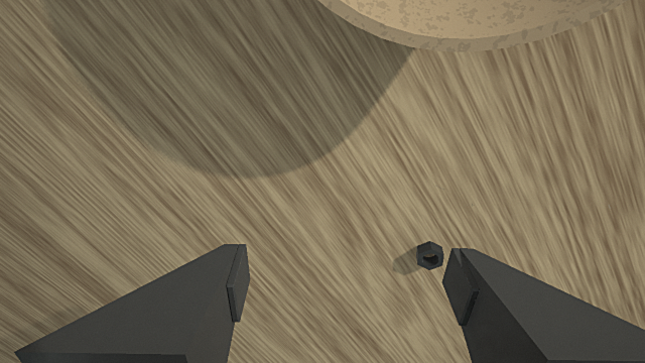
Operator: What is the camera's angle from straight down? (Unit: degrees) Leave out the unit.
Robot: 31
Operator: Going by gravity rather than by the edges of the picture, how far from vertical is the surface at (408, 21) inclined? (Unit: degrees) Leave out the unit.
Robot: 33
